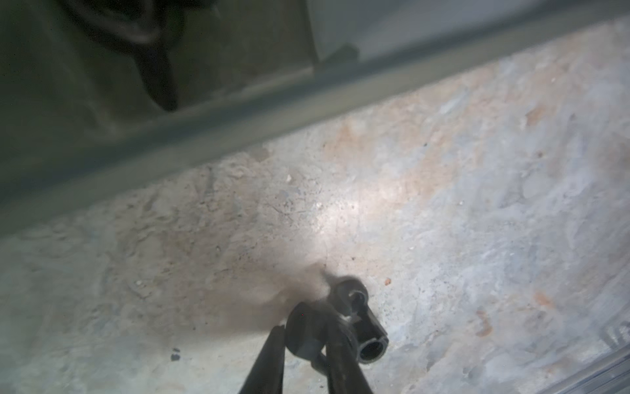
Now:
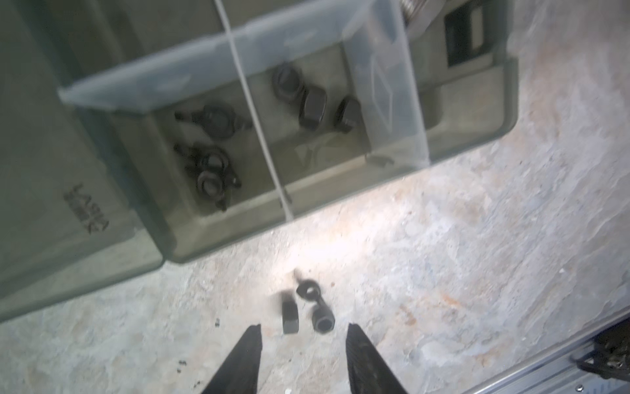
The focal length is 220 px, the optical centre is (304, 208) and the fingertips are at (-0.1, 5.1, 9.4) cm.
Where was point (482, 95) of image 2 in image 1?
out of view
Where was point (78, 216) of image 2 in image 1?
out of view
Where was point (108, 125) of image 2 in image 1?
out of view
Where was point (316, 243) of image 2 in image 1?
[373, 206]
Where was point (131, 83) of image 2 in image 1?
out of view
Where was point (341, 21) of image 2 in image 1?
out of view
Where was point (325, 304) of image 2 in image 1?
[373, 316]
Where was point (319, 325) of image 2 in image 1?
[364, 351]
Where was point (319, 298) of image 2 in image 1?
[366, 309]
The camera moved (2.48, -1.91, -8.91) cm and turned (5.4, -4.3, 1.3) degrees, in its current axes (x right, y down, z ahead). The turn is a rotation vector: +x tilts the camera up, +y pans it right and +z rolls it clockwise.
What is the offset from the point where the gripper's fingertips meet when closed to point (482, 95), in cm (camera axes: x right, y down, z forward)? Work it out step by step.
Match in image 1: out of view, so can't triangulate
Depth ≈ 12.6 cm
Right of the camera ≈ 10.2 cm
Down from the camera ≈ -6.1 cm
Offset = (right, down, depth) − fingertips = (10.2, -6.1, 12.6) − (-0.1, 5.1, 9.4) = (10.3, -11.2, 3.2) cm
Between the fingers? no
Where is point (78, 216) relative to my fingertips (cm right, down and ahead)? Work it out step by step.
Match in image 1: out of view, so can't triangulate
Depth ≈ 12.5 cm
Right of the camera = (x − centre x) × depth ÷ focal length = (78 − 304) × 12.5 ÷ 220 = -12.8 cm
Down from the camera = (y − centre y) × depth ÷ focal length = (216 − 208) × 12.5 ÷ 220 = 0.5 cm
Offset = (right, down, depth) − fingertips = (-12.8, 0.5, 12.5) − (-0.1, 5.1, 9.4) = (-12.7, -4.6, 3.1) cm
Between the fingers? no
